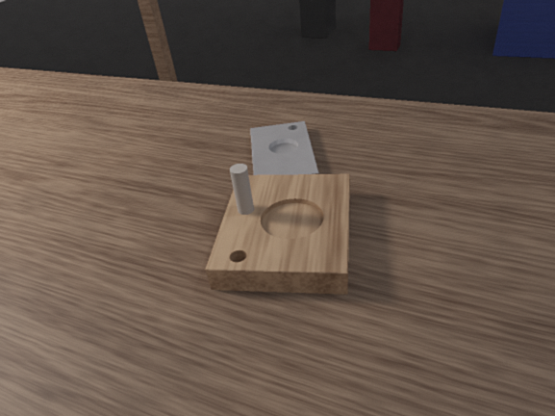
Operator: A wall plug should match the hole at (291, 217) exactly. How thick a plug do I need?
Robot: 2 inches
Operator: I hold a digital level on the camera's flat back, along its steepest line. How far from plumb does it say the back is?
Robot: 37°
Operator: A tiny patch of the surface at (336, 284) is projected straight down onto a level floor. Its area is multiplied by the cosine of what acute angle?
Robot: 90°
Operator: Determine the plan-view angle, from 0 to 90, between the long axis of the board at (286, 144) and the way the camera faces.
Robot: 0°
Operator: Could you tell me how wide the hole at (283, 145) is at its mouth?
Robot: 1 inch
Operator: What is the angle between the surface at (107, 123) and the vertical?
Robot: 90°
